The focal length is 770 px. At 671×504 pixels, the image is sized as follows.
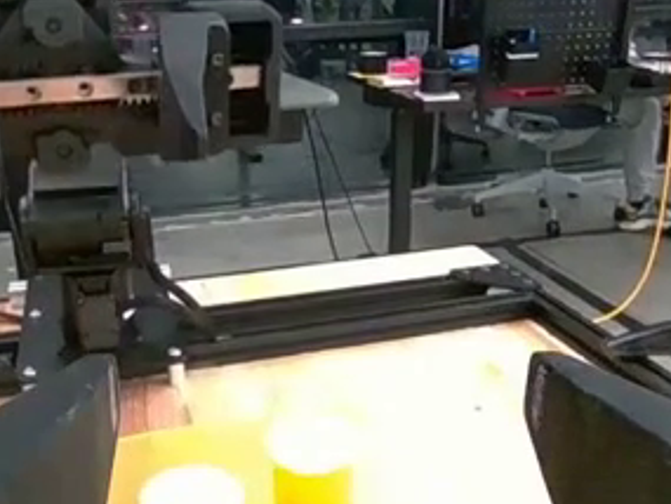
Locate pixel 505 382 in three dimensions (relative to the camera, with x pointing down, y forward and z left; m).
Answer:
(0.093, 0.557, -0.119)

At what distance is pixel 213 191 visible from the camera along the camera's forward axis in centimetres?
353.4

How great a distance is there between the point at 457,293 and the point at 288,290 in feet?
0.489

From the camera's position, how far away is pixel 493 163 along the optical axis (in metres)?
3.696

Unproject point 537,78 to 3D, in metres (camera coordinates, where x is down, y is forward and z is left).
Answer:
(-0.485, 2.202, -0.561)

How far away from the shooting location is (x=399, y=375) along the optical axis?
56.6cm

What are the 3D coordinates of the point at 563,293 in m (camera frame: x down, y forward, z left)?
(0.142, 2.702, -0.774)

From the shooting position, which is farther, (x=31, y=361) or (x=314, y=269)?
(x=314, y=269)

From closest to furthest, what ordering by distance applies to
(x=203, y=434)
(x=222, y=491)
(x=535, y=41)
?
(x=222, y=491) → (x=203, y=434) → (x=535, y=41)

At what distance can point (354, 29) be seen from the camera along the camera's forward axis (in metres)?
3.436

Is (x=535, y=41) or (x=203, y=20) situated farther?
(x=535, y=41)

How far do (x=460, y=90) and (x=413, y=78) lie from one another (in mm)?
219

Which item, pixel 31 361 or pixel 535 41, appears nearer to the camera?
pixel 31 361

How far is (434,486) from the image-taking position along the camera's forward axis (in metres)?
0.447

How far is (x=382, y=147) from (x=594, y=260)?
109.8cm

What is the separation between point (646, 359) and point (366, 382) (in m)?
0.197

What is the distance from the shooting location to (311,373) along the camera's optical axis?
567mm

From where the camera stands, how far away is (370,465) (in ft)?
1.527

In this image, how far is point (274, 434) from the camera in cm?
38.0

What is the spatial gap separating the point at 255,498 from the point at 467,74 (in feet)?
6.708

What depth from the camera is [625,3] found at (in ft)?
7.170

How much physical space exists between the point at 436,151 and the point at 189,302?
309.9 centimetres

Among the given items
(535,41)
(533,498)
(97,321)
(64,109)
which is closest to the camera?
(64,109)
